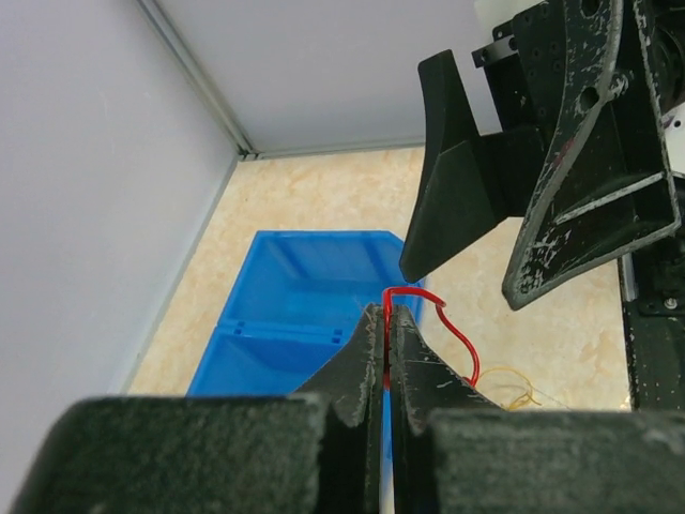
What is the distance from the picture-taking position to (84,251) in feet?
2.37

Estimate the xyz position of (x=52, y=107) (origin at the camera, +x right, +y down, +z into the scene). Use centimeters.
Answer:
(-39.9, -20.7, 67.8)

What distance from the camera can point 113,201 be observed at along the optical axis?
766 millimetres

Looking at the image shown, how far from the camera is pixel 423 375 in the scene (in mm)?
86

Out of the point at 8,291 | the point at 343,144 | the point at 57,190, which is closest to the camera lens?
the point at 8,291

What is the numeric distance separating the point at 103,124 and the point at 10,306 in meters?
0.30

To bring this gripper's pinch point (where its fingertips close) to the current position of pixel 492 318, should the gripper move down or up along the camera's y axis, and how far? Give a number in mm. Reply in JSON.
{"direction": "down", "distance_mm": 62}

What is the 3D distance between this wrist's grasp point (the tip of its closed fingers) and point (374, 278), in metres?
0.54

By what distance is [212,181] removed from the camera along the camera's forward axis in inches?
38.06

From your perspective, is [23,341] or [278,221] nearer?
[23,341]

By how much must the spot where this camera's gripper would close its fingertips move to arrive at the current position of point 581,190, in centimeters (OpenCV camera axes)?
(7.8, -4.5, 2.2)

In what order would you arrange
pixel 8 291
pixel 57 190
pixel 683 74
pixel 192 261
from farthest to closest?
1. pixel 192 261
2. pixel 57 190
3. pixel 8 291
4. pixel 683 74

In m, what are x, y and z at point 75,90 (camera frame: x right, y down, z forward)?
(-0.386, -0.242, 0.707)

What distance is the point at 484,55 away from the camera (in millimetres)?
229

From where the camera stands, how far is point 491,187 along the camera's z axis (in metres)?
0.25

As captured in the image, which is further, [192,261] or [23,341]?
[192,261]

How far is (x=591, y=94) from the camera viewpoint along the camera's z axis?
160 millimetres

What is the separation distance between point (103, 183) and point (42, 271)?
162 millimetres

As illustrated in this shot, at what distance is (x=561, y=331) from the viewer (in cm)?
55.4

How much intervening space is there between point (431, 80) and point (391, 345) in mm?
181

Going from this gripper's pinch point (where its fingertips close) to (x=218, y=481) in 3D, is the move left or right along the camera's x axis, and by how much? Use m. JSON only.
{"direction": "left", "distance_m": 0.023}

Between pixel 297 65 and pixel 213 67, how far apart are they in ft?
0.56

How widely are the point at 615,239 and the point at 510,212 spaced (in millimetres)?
87

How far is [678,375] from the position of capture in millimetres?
476

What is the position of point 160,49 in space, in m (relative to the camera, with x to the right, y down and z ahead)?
(-0.319, -0.365, 0.845)

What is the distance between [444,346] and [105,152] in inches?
23.39

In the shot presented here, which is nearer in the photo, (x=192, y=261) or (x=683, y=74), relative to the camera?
(x=683, y=74)
